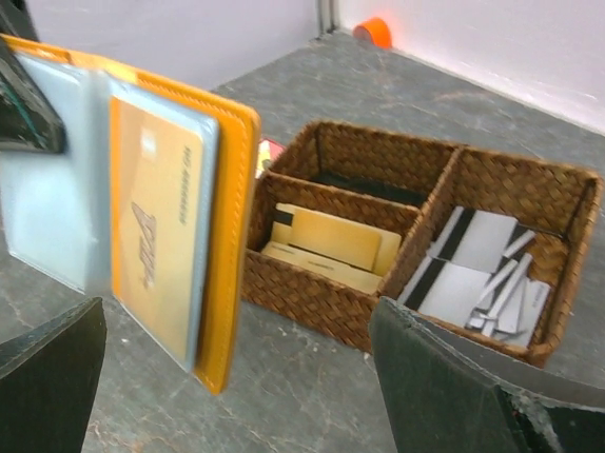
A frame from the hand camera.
<question>If you pull the woven wicker basket at 544,192 toward the centre of the photo, on which side of it are you, left or right?</question>
<answer>left</answer>
<question>Tapping the woven wicker basket at 544,192 on its left edge sends it which way, toward the centre or away from the centre of the image?</question>
<answer>away from the centre</answer>
